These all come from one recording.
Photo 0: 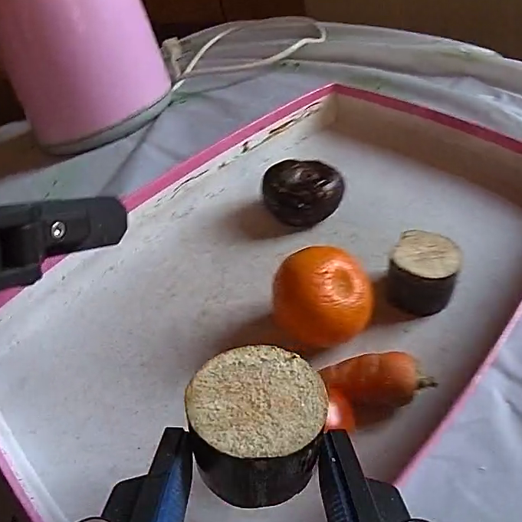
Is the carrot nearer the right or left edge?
Right.
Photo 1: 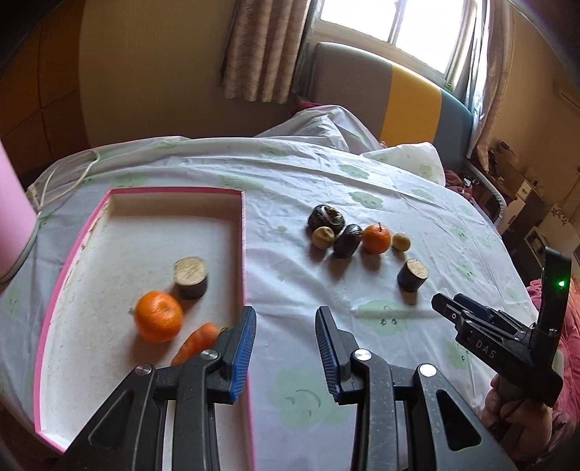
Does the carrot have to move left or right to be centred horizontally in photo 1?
Right.
